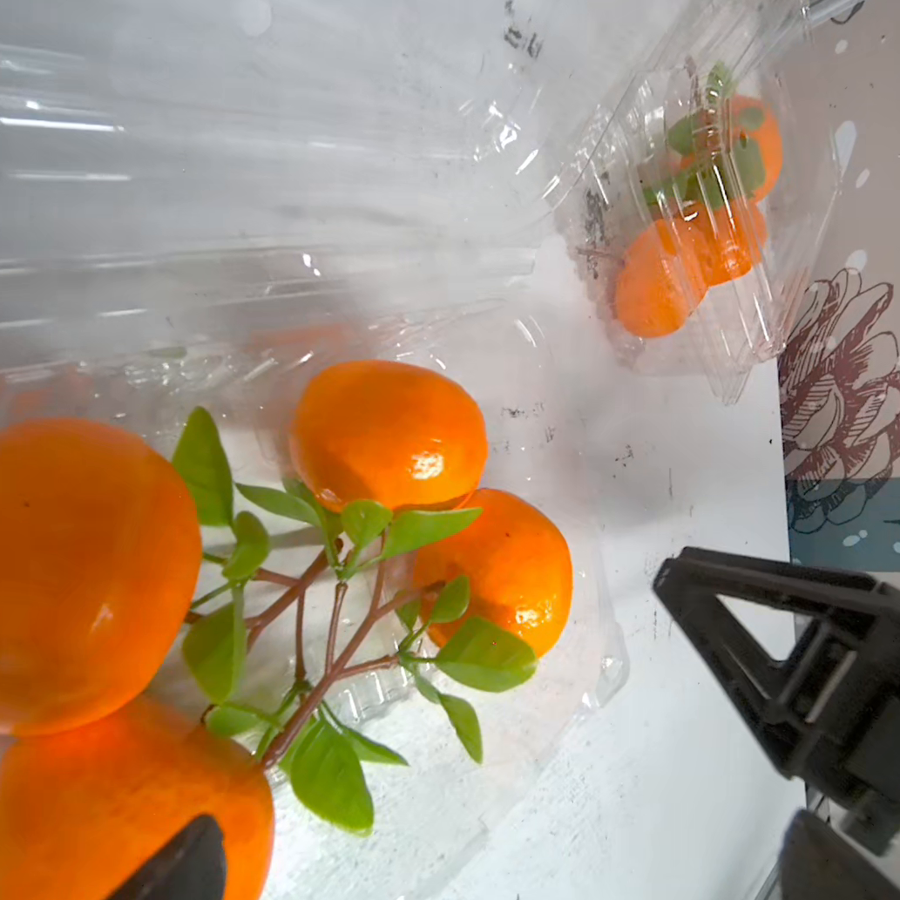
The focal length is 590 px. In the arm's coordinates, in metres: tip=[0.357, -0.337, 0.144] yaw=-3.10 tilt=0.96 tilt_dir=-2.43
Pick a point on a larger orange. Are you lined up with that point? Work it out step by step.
Larger orange: pixel (53, 580)
Spot straight below the gripper: (268, 736)
Gap right in the picture ≈ -0.047 m
Gap up in the picture ≈ 0.039 m
Picture right, in the arm's axes = (cos(yaw), sin(yaw)) = (cos(-3.10), sin(-3.10)) = (-0.999, -0.042)
Picture up, in the arm's axes = (-sin(yaw), cos(yaw)) = (0.042, -0.999)
Move = gap right · picture right + gap up · picture up = -0.047 · (-0.999, -0.042) + 0.039 · (0.042, -0.999) = (0.049, -0.037) m
New position = tip + move = (0.357, -0.337) + (0.049, -0.037) = (0.406, -0.374) m
Distance to move = √(0.049² + (-0.037)²) = 0.061 m
Lined up (within 0.02 m)? 0.061 ≥ 0.02, so no
